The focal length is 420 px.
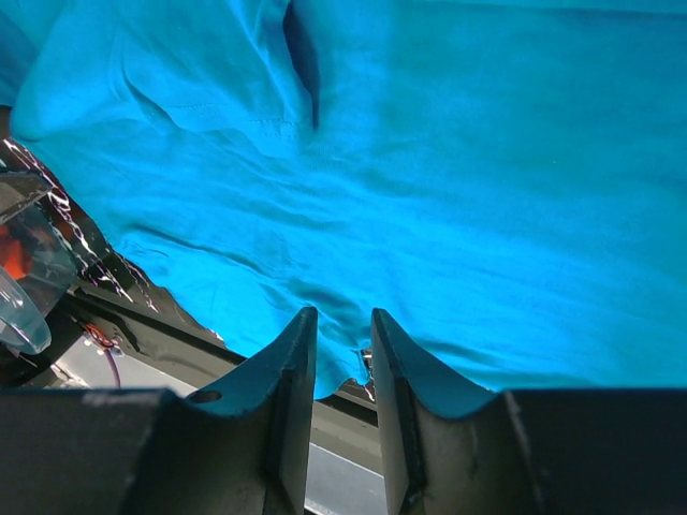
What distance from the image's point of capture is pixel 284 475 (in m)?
0.077

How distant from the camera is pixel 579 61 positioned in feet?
0.398

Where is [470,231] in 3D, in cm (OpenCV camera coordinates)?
(5.3, -1.3, 18.2)

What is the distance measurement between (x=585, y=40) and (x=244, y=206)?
175 mm

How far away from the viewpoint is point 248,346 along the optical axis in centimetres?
37.4

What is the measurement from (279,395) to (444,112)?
11.7cm

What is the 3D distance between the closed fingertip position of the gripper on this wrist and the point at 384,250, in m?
0.072

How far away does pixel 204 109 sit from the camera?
173 mm

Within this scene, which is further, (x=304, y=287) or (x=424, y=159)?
(x=304, y=287)

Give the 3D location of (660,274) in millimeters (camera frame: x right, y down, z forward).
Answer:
(118, 5, 157)

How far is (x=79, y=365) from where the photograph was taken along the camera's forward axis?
745mm

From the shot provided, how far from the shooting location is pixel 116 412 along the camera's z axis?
3.3 cm

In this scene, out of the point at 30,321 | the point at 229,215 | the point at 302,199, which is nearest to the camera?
the point at 302,199

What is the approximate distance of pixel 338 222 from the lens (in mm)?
213

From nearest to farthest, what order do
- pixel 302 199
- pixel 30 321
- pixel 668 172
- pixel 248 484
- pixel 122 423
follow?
pixel 122 423 < pixel 248 484 < pixel 668 172 < pixel 302 199 < pixel 30 321

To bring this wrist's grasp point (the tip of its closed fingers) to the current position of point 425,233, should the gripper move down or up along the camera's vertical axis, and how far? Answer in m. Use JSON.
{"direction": "up", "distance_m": 0.033}

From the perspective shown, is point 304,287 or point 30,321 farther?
point 30,321

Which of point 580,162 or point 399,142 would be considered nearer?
point 580,162

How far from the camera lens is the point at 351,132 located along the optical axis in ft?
0.565

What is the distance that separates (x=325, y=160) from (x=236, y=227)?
0.295ft

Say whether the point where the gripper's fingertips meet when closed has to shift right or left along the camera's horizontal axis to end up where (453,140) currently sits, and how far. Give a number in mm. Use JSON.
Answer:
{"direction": "right", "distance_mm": 41}

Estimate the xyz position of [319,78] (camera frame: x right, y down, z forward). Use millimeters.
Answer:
(-11, -71, 161)

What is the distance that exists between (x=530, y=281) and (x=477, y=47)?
0.103m

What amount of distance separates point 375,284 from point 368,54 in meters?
0.124

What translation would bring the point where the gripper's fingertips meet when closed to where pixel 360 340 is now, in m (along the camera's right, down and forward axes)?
(0.010, 0.032, 0.129)

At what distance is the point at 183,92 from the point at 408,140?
0.297 ft

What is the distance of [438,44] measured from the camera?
135 mm
